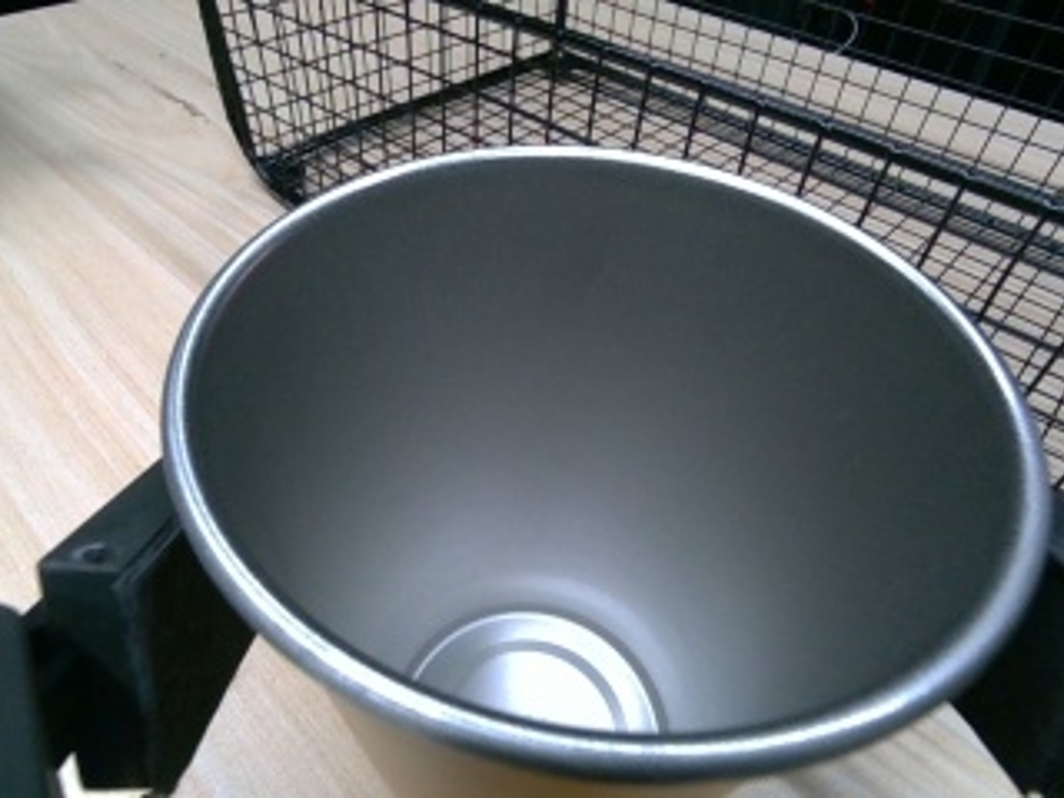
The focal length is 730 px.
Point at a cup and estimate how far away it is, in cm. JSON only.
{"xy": [603, 450], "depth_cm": 11.8}
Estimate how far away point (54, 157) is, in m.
0.32
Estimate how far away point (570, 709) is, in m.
0.13
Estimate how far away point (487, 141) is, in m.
0.34
